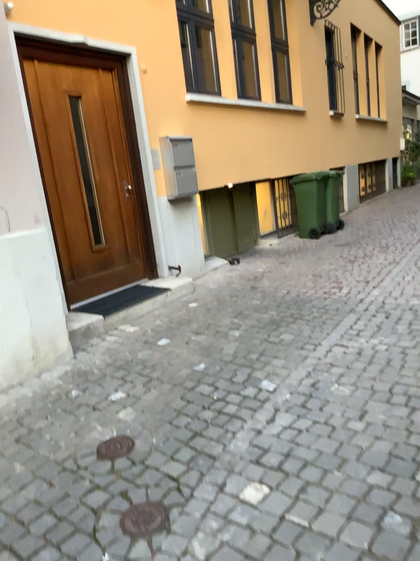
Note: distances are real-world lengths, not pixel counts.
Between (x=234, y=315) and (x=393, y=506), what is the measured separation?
2405mm

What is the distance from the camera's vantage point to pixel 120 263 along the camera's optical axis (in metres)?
4.84

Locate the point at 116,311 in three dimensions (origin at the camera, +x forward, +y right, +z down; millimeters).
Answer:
(4219, -847, 335)

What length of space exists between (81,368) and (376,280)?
3.05 metres

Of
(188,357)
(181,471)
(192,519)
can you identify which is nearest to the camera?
(192,519)

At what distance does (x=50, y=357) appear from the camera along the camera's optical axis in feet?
10.9

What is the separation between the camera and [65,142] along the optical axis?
422 centimetres

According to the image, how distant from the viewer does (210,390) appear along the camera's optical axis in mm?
2816

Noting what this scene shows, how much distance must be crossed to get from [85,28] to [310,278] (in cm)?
324

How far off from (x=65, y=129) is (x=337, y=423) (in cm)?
341

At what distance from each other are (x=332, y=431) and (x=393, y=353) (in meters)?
1.02

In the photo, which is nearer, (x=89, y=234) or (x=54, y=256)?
(x=54, y=256)

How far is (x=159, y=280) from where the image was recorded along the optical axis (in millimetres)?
4969

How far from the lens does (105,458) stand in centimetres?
223

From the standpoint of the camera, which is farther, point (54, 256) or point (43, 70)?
point (43, 70)

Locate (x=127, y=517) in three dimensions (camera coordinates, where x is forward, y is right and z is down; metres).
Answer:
(1.85, -0.33, 0.97)

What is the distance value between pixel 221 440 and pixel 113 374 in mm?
1053

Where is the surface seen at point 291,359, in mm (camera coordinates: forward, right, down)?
(3143, 556, 576)

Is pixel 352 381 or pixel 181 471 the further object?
pixel 352 381

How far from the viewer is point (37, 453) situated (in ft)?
7.56

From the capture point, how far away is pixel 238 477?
2.02 meters

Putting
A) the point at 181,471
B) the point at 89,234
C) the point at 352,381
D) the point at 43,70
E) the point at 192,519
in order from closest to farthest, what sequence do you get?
1. the point at 192,519
2. the point at 181,471
3. the point at 352,381
4. the point at 43,70
5. the point at 89,234

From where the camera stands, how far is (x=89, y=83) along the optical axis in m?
4.43
